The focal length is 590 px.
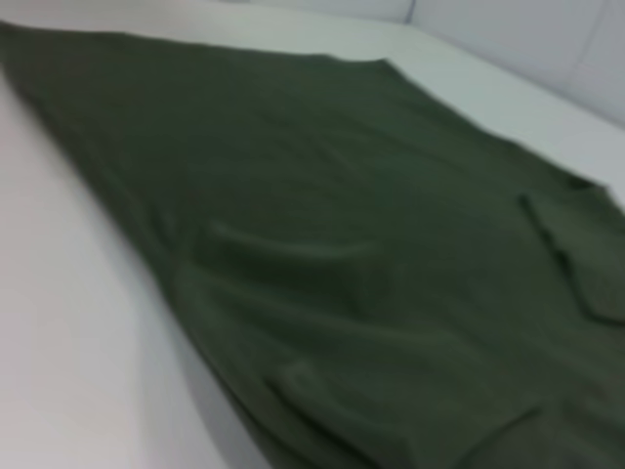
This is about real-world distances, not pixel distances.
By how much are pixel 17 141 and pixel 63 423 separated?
0.252 meters

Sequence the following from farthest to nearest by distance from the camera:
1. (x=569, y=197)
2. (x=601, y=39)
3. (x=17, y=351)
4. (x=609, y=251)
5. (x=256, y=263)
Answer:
1. (x=601, y=39)
2. (x=569, y=197)
3. (x=609, y=251)
4. (x=256, y=263)
5. (x=17, y=351)

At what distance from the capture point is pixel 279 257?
14.22 inches

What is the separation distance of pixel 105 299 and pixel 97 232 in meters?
0.062

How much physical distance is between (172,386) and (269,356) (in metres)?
0.049

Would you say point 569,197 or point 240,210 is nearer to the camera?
point 240,210

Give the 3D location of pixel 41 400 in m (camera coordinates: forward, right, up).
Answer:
(0.236, -0.104, -0.064)

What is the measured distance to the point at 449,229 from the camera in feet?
1.494

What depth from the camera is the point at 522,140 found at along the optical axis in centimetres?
71.2

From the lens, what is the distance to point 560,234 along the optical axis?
0.490m

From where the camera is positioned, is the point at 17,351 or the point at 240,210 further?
the point at 240,210

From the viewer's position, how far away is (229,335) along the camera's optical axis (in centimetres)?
29.2

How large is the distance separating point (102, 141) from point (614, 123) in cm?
78.6

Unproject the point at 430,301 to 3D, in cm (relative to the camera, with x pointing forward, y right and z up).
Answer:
(36.2, 7.5, -3.8)

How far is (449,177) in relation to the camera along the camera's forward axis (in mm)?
547

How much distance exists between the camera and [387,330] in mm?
325

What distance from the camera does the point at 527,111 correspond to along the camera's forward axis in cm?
83.9
